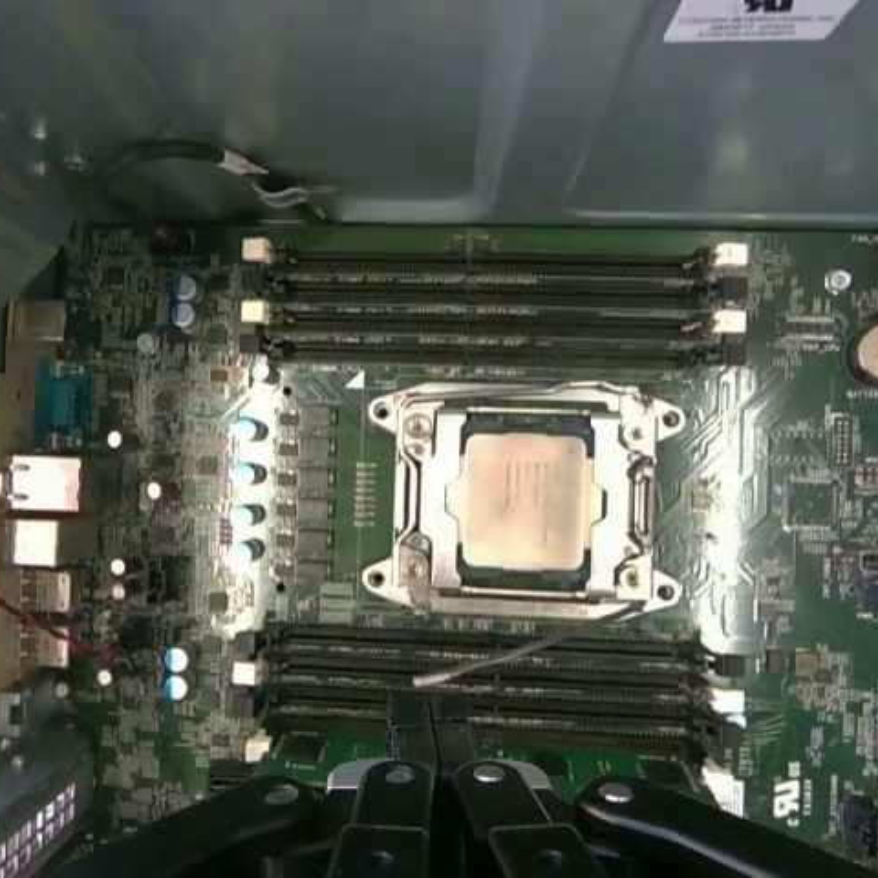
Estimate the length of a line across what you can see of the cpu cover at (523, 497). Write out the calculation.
Actual size ≈ 8.3 cm
Edge pixels: (394, 494), (654, 502)
Apparent size = sqrt((654 - 394)^2 + (502 - 494)^2) = 260 px
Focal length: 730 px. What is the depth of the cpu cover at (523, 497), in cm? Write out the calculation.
Depth = focal length * actual size / apparent size = 730 * 8.3 / 260 = 23.3 cm
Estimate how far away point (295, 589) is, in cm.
24.4
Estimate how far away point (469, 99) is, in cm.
16.7
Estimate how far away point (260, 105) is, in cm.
17.4
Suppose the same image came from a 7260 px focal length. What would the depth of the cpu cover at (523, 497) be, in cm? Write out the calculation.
Depth = focal length * actual size / apparent size = 7260 * 8.3 / 260 = 231.8 cm
